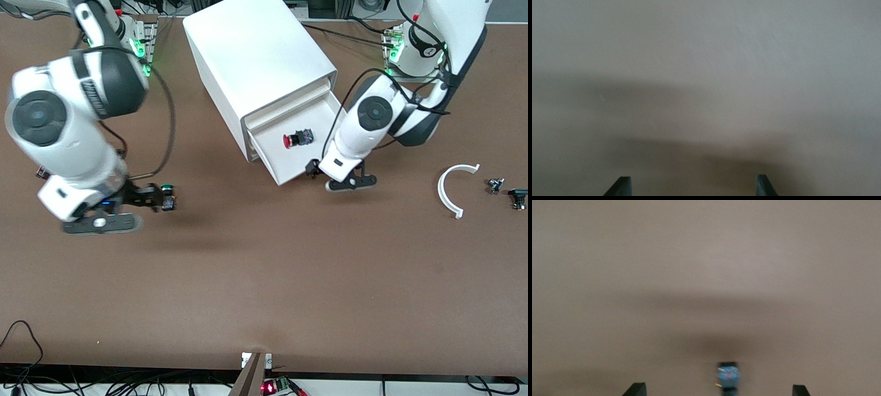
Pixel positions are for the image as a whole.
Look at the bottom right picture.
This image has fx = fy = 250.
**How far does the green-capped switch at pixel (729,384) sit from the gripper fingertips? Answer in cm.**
Approximately 30.0 cm.

